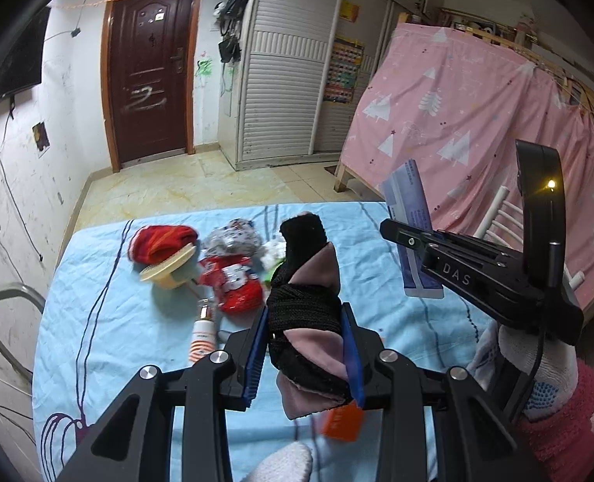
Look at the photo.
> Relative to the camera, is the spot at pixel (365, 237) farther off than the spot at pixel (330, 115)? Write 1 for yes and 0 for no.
0
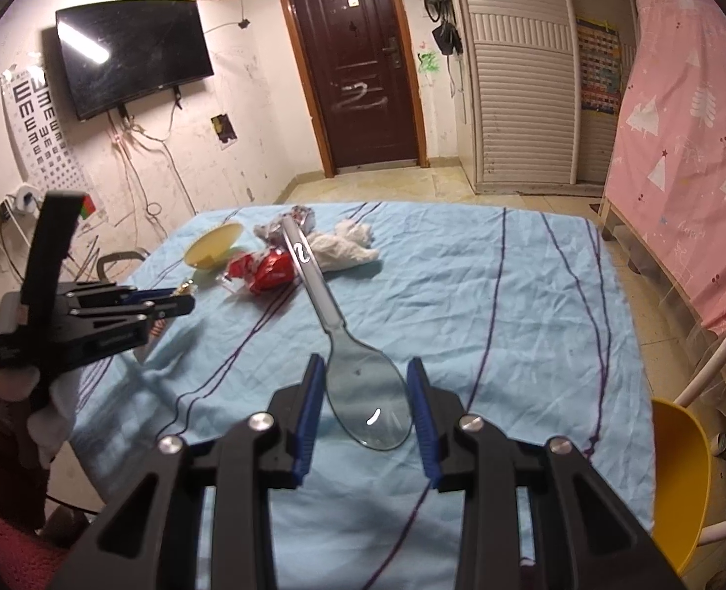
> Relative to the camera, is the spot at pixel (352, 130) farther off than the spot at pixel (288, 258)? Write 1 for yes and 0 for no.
1
